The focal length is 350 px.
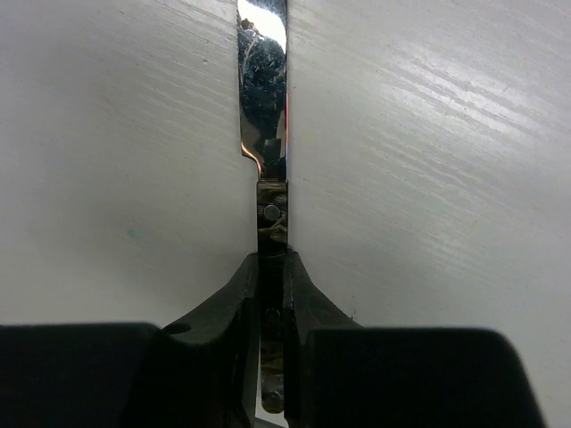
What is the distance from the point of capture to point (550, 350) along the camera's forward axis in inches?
6.18

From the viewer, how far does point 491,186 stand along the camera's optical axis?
0.137m

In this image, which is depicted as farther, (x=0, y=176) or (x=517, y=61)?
(x=0, y=176)

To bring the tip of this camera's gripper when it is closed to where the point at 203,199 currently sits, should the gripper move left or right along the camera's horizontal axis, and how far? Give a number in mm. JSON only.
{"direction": "left", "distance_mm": 29}

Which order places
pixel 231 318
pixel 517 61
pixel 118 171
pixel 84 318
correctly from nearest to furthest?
pixel 231 318, pixel 517 61, pixel 118 171, pixel 84 318

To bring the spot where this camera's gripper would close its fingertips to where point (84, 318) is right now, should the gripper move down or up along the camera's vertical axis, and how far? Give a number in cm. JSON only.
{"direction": "down", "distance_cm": 3.0}

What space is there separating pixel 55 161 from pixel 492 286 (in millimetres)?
191

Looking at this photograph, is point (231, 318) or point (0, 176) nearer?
point (231, 318)

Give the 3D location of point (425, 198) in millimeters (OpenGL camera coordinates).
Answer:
(55, 7, -140)

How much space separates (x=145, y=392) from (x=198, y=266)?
0.401 feet

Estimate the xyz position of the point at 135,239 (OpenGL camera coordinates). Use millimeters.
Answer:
(-66, -10, -152)

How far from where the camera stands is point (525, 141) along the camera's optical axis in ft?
0.429

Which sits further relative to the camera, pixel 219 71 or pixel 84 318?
pixel 84 318

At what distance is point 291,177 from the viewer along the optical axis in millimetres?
140

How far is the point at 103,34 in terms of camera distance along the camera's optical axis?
12.6 cm

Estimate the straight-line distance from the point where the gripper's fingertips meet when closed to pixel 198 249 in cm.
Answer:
3.4

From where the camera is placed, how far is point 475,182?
137mm

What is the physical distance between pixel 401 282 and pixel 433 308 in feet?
0.066

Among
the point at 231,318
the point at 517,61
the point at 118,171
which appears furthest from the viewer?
the point at 118,171

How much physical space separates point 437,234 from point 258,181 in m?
0.076

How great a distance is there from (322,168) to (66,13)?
108 mm

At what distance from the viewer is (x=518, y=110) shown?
0.418 feet

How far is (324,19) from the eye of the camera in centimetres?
12.1

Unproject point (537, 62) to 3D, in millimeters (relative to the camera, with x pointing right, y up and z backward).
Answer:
(88, 54, -122)

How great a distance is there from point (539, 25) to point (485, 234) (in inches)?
3.02

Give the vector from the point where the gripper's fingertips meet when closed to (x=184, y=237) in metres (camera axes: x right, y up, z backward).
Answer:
(-0.039, 0.010, -0.002)

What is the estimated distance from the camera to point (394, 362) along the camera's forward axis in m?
0.032
